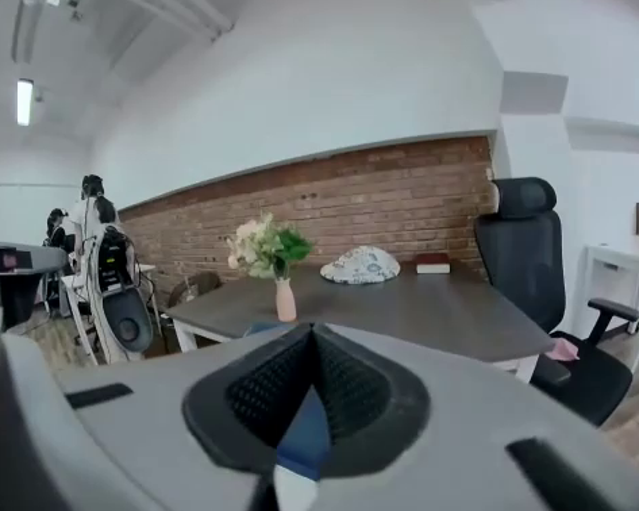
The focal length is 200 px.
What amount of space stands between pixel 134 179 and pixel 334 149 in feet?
7.788

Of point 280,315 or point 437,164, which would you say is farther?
point 437,164

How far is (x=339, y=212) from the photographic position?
3.982 feet

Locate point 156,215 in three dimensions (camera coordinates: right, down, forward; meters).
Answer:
(-1.845, -0.396, 1.882)

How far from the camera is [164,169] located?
4.976 feet

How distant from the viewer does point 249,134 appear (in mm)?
1148

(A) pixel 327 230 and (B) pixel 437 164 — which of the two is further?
(A) pixel 327 230

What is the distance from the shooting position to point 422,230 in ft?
3.537

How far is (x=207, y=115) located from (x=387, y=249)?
1.654 meters

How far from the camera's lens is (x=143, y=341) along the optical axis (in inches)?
43.29

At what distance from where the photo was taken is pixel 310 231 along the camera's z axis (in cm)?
130.5

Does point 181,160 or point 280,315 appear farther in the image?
point 181,160

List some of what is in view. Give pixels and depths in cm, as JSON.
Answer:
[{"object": "cushion", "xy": [361, 264], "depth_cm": 113.3}]

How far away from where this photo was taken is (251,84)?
3.479ft

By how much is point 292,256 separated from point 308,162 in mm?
850

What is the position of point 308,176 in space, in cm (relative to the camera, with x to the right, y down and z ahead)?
(-6.7, -50.1, 122.4)

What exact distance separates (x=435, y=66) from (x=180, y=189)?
82.89 inches

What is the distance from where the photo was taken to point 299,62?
0.928m
